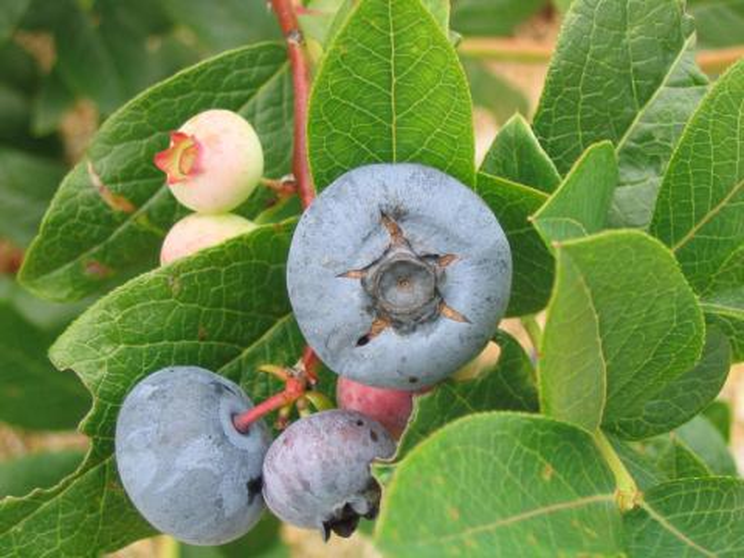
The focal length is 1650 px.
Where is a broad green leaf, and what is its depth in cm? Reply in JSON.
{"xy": [129, 180], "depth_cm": 16.1}
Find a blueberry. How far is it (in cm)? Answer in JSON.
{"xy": [399, 275], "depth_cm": 11.6}
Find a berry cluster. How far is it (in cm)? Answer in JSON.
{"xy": [352, 312], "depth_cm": 11.6}
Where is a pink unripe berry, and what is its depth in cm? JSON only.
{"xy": [213, 161], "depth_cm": 13.7}
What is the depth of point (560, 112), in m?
0.143
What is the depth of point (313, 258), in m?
0.116
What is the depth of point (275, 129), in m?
0.165
